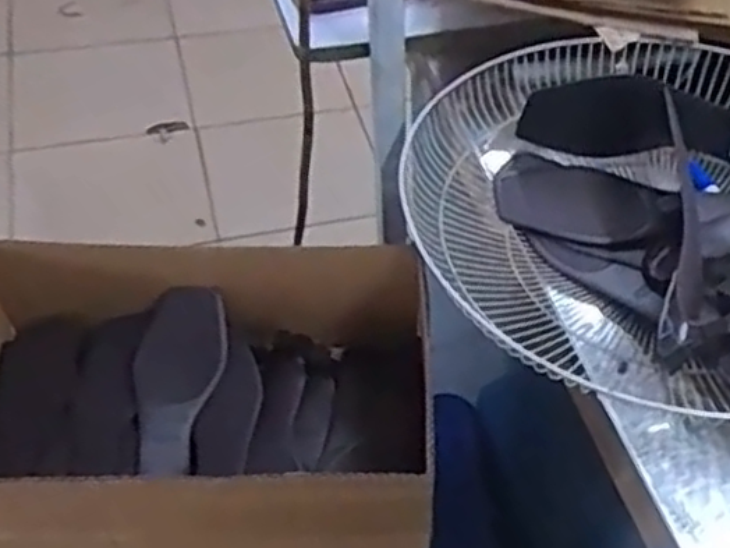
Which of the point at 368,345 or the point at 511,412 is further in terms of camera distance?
the point at 511,412

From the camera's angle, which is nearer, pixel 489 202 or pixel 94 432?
pixel 489 202

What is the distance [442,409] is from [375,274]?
1.145 feet

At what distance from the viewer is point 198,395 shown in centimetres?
92.8

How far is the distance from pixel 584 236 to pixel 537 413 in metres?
0.57

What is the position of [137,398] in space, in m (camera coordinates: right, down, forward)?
(-0.228, 0.128, 0.953)

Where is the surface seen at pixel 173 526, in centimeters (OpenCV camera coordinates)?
(-16.2, 21.7, 79.0)

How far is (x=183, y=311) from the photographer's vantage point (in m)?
0.95

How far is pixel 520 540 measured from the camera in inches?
47.47

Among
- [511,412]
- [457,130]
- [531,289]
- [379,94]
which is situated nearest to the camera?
[531,289]

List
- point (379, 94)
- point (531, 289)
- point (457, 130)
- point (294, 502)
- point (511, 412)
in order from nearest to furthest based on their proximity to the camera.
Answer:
point (531, 289), point (294, 502), point (457, 130), point (379, 94), point (511, 412)

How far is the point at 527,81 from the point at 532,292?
25.5cm

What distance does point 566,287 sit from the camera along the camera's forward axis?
2.255ft

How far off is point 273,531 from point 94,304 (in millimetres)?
346

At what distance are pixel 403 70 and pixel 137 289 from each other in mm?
356

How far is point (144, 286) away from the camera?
978mm

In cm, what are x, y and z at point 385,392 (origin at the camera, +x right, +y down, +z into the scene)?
(2.2, 12.3, 93.2)

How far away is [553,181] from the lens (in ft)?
2.44

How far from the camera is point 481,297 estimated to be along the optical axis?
67.7 centimetres

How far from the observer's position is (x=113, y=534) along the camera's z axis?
80.1cm

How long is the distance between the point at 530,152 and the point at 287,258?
290 millimetres

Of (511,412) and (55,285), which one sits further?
(511,412)

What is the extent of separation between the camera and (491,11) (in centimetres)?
90.9
